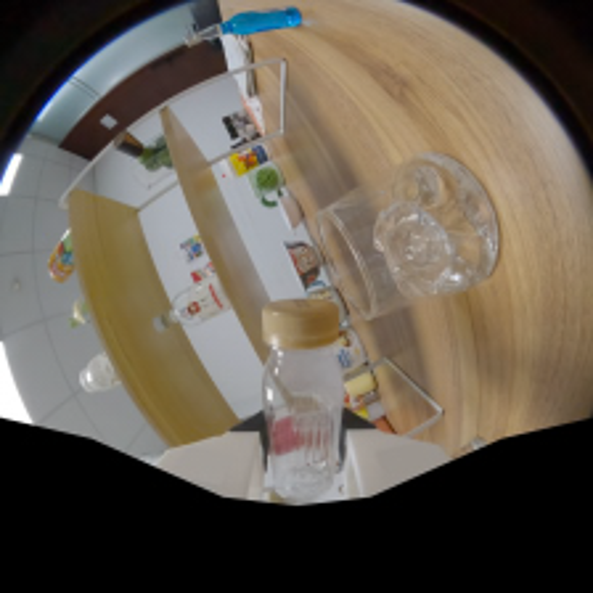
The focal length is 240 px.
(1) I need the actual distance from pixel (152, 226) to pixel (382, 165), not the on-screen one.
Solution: The distance is about 239.3 cm.
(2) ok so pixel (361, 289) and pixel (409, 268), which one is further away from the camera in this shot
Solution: Pixel (361, 289) is further.
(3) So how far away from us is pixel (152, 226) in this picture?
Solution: It's 190.5 cm away.
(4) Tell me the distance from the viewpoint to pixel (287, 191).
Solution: The camera is 64.6 cm from pixel (287, 191).
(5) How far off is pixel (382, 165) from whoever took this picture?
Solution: About 15.5 cm from the camera.
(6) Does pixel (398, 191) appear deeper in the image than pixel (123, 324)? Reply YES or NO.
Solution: NO
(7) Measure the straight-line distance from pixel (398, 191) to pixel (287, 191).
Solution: That's roughly 62.4 cm.
